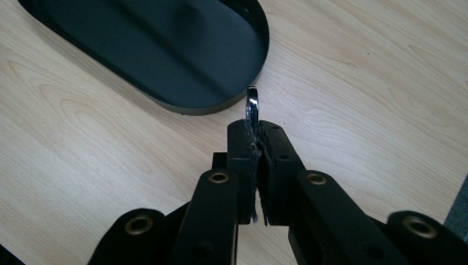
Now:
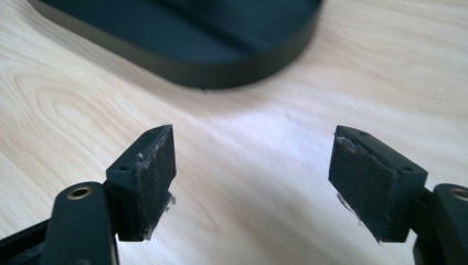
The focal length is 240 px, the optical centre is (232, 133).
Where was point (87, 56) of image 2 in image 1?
[95, 76]
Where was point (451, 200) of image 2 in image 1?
on the gripper
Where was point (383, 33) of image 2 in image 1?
[301, 82]
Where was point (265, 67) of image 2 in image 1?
[221, 107]
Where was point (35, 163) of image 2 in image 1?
[72, 157]
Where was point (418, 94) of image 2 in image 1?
[309, 128]
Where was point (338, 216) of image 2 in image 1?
hidden
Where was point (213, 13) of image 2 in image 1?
[190, 50]
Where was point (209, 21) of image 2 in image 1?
[186, 57]
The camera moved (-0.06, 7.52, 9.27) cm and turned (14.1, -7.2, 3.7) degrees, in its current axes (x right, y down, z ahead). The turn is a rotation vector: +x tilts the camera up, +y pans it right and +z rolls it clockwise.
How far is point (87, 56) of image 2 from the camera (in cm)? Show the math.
In image 1: (95, 76)
Lens distortion: small
Corrected for the turn = (95, 76) rotated by (-14.1, 7.2, -3.7) degrees = (134, 145)
Disparity in y = 145 - 56 = 89 px
Pixels from centre = 145 - 133 = 12 px
Depth = (focal length * move down - pixels from centre * move ahead) / disparity = (240 * 7.52 - 12 * 9.27) / 89 = (1804.8 - 111.24) / 89 = 1693.56 / 89 = 19.0 cm
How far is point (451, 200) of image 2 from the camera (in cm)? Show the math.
In image 1: it moves with the camera, so can't triangulate
Depth by eye ~ 6.0 cm
